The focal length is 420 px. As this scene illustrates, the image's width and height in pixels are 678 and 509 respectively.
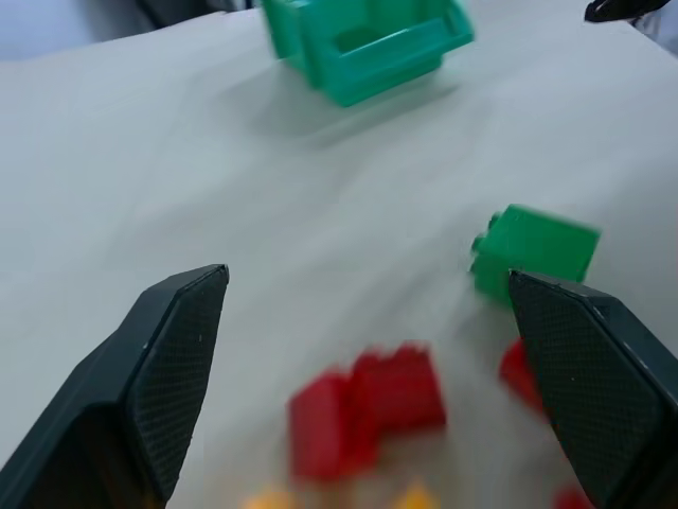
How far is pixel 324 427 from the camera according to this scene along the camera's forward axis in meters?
0.14

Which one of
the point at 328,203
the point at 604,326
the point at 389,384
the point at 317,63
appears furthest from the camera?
the point at 317,63

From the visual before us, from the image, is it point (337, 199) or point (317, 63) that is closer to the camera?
point (337, 199)

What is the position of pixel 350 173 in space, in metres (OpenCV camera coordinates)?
(0.008, -0.053, 0.269)

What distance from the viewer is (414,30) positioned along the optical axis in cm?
30.5

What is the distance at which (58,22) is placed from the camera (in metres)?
0.84

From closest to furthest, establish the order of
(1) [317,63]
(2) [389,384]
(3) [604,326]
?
(3) [604,326] → (2) [389,384] → (1) [317,63]

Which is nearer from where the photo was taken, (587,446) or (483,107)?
(587,446)

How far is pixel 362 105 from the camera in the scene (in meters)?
0.32

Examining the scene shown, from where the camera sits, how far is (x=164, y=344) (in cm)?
6.5

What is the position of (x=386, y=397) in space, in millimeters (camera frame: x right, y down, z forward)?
(17, 50, 148)

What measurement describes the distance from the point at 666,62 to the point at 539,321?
318 millimetres

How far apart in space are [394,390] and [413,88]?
10.06 inches

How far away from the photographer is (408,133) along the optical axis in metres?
0.29

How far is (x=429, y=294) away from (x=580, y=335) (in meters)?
0.12

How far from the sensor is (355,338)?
0.18m

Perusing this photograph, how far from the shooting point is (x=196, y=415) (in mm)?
79

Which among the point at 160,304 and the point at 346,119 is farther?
the point at 346,119

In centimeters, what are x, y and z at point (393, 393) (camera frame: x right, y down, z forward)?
(2.0, 4.9, 14.9)

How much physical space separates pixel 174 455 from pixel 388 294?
13.7cm

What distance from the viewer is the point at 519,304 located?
99 millimetres

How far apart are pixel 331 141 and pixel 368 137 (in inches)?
1.05

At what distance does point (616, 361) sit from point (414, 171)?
0.676 feet
